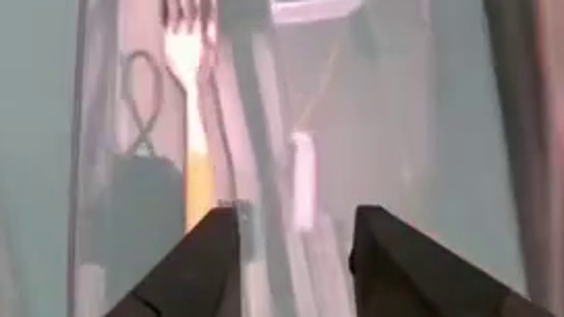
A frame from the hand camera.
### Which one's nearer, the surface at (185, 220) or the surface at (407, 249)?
The surface at (407, 249)

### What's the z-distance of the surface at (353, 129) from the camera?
Roughly 12.4 inches

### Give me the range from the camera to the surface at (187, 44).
Roughly 11.8 inches

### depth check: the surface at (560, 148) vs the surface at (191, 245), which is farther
The surface at (560, 148)

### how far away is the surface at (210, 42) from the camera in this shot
Roughly 11.9 inches

